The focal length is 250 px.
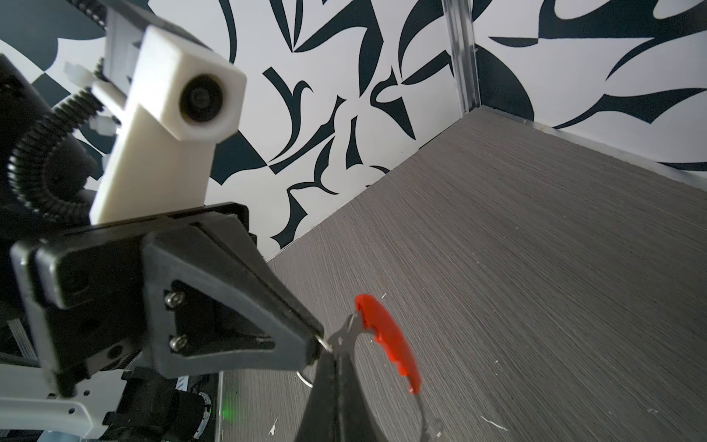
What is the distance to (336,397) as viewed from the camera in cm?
7.1

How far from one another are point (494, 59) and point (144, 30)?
0.597 metres

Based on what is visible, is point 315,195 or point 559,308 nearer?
point 559,308

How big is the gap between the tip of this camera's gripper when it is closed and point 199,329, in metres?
0.069

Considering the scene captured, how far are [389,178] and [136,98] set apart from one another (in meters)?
0.505

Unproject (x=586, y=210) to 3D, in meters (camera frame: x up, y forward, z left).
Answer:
(0.016, 0.323, -0.326)

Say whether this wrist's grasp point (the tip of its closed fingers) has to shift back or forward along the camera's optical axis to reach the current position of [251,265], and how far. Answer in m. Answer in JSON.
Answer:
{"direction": "forward", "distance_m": 0.019}

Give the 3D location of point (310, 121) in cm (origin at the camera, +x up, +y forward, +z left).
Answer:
(20.6, 52.9, 5.8)

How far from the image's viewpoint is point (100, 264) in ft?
0.305

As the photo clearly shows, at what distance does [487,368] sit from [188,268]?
324 mm

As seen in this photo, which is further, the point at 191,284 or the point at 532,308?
the point at 532,308

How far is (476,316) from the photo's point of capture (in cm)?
31.6

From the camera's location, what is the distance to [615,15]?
298mm

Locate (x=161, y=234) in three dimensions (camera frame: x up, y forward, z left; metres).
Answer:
(-0.004, 0.105, 0.075)

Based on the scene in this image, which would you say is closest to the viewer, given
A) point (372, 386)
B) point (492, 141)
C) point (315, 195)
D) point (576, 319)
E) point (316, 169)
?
point (576, 319)

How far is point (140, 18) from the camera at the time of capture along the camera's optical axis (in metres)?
0.085

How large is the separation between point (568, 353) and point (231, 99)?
36.8 centimetres

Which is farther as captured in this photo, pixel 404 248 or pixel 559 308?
pixel 404 248

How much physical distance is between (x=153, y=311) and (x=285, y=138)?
0.473m

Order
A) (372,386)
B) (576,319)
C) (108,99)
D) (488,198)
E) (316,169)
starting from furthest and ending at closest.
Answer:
(316,169)
(488,198)
(372,386)
(576,319)
(108,99)

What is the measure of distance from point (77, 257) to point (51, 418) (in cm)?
36.9

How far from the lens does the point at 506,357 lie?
27.8cm

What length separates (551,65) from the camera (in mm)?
393

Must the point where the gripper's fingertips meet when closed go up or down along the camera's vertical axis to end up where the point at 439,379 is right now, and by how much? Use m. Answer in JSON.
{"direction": "down", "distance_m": 0.125}

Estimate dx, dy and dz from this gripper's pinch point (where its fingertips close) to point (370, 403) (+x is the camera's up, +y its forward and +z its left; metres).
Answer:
(-0.167, 0.225, -0.044)

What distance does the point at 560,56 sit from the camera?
0.374 meters

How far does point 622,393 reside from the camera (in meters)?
0.224
